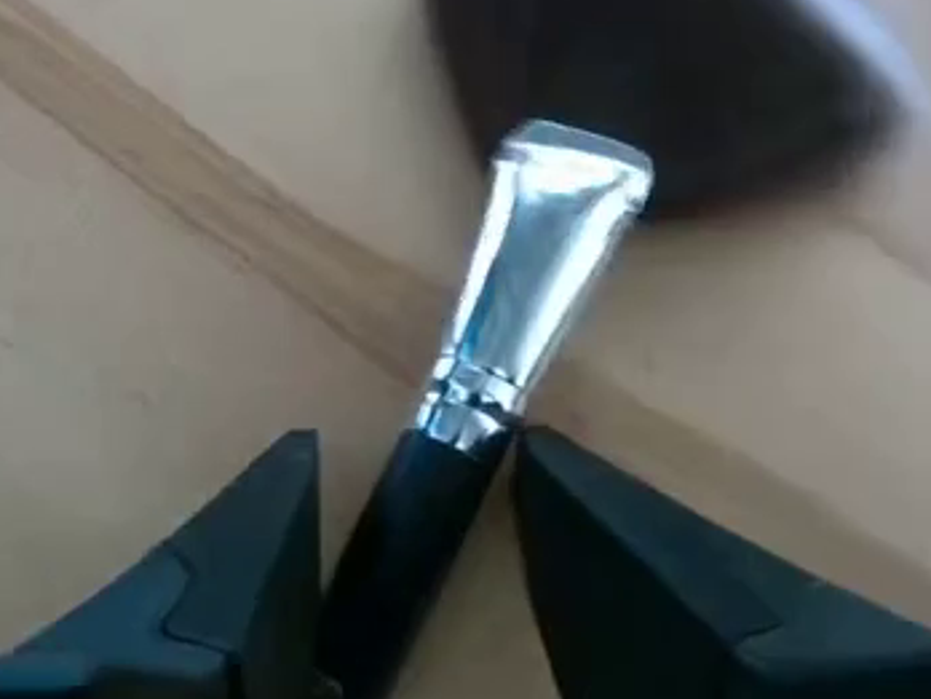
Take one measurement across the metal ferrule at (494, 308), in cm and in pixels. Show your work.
Real size ≈ 4.0 cm
Endpoints: (424, 430), (596, 133)
Size in the image = sqrt((596 - 424)^2 + (430 - 133)^2) = 343 px
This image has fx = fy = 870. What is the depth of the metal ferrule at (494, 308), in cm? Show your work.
Depth = focal length * real size / size in the image = 870 * 4.0 / 343 = 10.1 cm
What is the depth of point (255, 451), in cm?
10.7
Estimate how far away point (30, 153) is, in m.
0.118
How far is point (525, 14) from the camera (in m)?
0.110
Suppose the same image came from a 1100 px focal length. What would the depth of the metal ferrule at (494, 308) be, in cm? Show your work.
Depth = focal length * real size / size in the image = 1100 * 4.0 / 343 = 12.8 cm
